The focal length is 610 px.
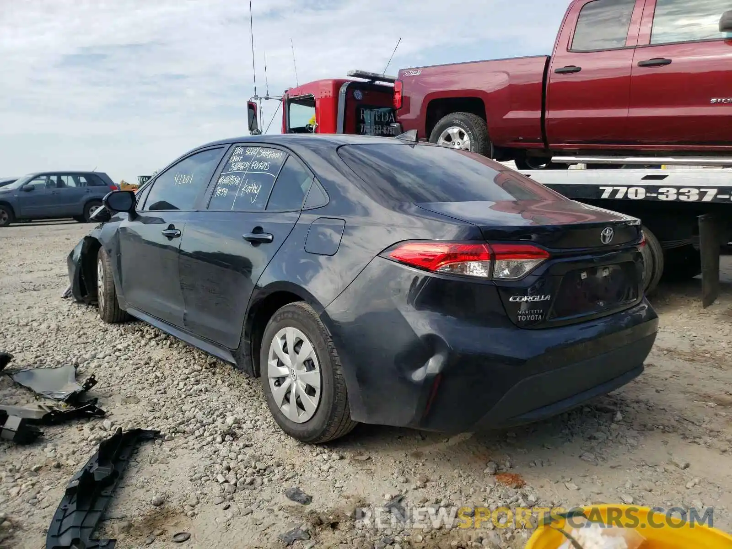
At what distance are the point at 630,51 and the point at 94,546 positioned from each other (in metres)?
5.68

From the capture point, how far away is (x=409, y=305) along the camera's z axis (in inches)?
96.2

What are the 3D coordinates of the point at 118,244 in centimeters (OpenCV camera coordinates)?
(-187, -23, 464)

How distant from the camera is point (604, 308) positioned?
9.05 feet

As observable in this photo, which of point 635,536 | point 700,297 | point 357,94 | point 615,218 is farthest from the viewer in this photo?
point 357,94

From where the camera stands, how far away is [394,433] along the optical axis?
3146mm

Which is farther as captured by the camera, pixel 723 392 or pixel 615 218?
pixel 723 392

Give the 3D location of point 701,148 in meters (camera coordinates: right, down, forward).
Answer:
(2.96, -1.11, 5.41)

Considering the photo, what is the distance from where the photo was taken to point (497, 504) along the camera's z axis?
8.25ft

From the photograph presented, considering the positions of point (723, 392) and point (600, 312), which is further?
point (723, 392)

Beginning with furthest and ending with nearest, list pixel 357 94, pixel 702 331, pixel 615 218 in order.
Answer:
pixel 357 94 → pixel 702 331 → pixel 615 218

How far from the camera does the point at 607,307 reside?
2.78 metres

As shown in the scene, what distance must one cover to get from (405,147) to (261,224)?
93cm

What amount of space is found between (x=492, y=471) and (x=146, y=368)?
8.00ft

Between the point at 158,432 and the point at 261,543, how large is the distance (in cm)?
110

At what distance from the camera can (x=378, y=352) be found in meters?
2.53

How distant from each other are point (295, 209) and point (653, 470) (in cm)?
208

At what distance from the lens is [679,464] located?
2.82 m

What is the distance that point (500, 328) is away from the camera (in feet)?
7.93

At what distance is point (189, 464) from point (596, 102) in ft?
16.2

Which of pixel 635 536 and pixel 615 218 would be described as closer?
pixel 635 536

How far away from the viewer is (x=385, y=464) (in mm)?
2854

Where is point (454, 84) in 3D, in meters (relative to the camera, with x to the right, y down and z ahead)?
(0.99, -2.11, 6.81)
